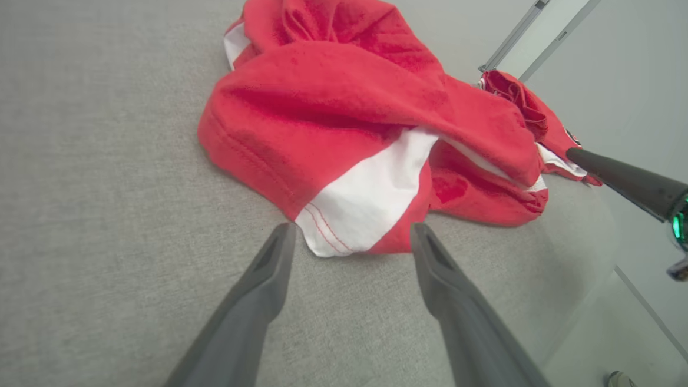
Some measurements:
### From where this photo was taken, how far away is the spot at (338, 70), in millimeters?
161

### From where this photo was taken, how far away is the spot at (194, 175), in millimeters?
153

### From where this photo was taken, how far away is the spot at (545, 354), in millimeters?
187

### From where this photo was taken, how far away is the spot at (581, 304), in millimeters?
239

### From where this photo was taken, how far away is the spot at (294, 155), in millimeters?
148

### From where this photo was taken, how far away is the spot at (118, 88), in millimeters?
167

